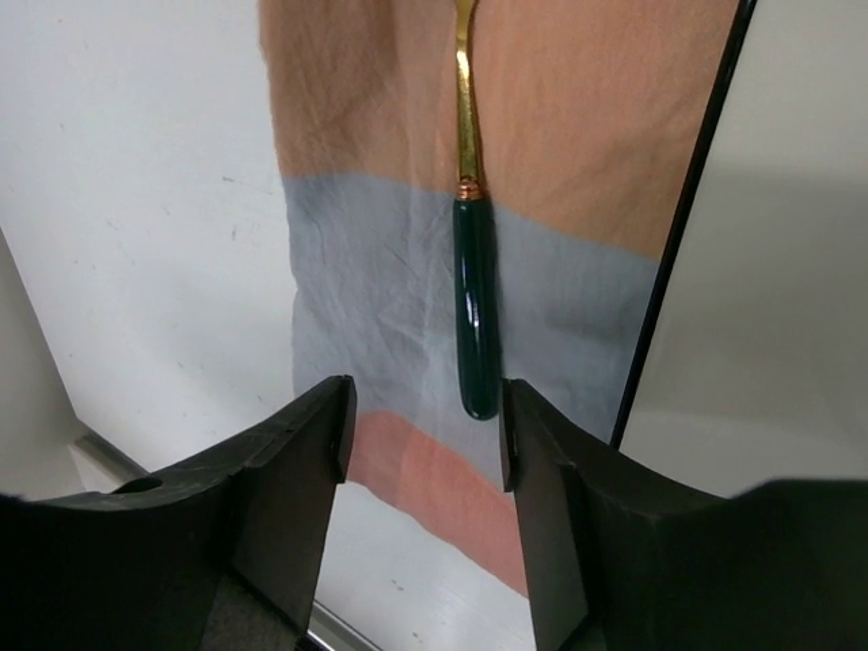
The axial distance from the jaws to the fork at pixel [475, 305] is one inch.
In this image, the fork sits on the gripper's right.
